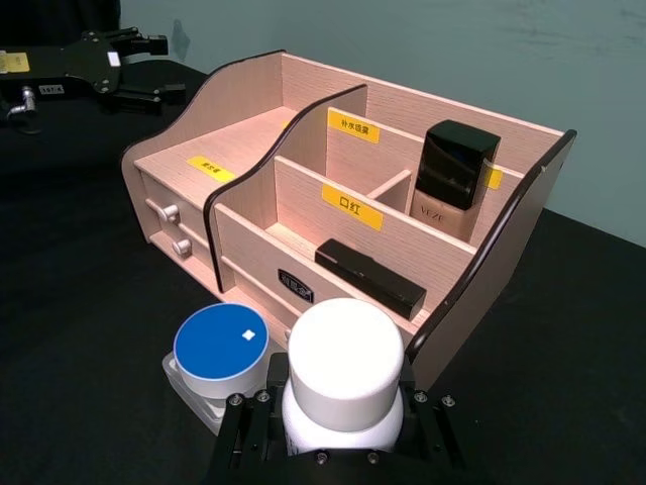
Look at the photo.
camera to the point at (106, 443) distance pls
Measure in cm. Roughly is fine. Spell it out. Answer: Twenty-three centimetres
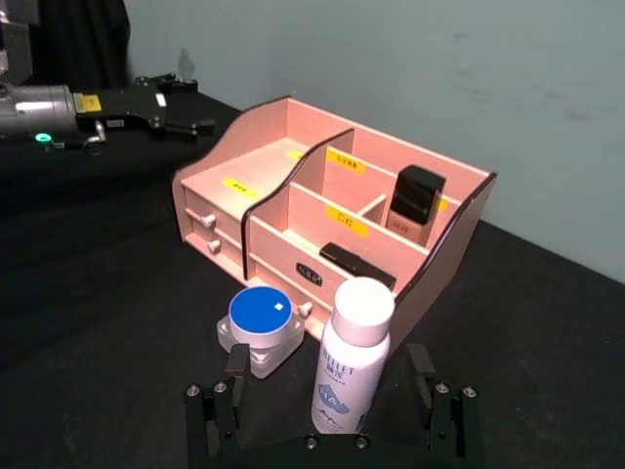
camera to the point at (175, 84) distance pls
Measure in cm. Roughly is fine. Spell it out. Answer: Forty-nine centimetres
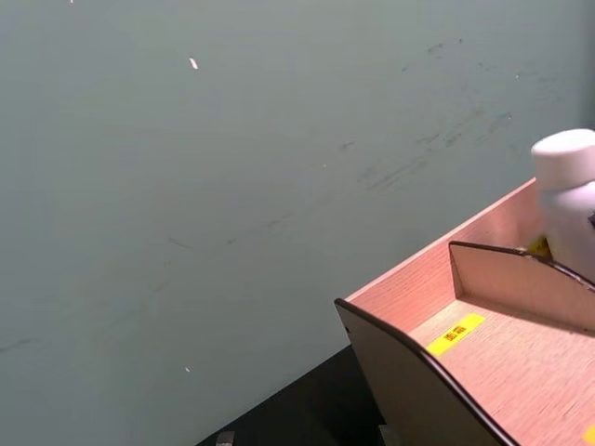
camera to the point at (536, 50) distance pls
Measure in cm. Roughly is fine. Spell it out. Answer: Forty-nine centimetres
